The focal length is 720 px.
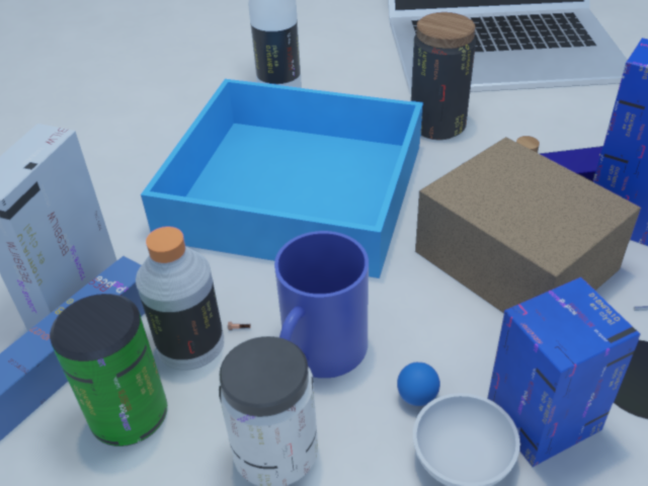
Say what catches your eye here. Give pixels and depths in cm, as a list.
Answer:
- laptop [520,42]: 107.6 cm
- ball [418,384]: 60.4 cm
- mug [326,316]: 59.6 cm

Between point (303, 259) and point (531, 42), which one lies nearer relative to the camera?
point (303, 259)

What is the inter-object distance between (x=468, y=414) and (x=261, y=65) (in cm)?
54.4

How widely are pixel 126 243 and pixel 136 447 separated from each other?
0.258m

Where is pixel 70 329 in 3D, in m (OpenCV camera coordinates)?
(-0.188, 0.064, 0.546)

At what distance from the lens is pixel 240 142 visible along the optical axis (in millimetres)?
924

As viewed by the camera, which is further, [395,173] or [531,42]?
[531,42]

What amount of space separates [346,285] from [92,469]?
10.41 inches

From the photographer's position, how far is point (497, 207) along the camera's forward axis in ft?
2.257

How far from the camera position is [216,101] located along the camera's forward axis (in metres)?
0.889

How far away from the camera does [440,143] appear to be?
914 millimetres

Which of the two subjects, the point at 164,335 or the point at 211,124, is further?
the point at 211,124

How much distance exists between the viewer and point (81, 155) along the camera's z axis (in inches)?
26.21

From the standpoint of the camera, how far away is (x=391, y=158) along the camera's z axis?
889 mm

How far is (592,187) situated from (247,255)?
36.0 centimetres

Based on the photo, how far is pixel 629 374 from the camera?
63.7 cm

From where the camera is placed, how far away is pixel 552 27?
1.107 meters

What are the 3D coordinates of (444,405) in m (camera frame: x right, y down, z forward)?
(0.101, 0.136, 0.602)
